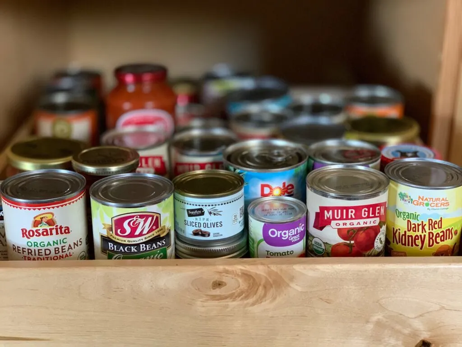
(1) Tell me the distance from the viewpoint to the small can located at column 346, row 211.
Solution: Approximately 29.4 in
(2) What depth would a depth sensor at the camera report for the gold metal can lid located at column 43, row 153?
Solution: Approximately 34.4 in
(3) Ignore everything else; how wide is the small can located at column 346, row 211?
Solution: Approximately 3.2 in
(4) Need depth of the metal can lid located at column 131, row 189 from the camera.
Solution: Approximately 30.5 in
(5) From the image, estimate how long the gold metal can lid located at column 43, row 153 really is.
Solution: Approximately 3.3 in
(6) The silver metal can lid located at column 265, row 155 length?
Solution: Approximately 3.4 in
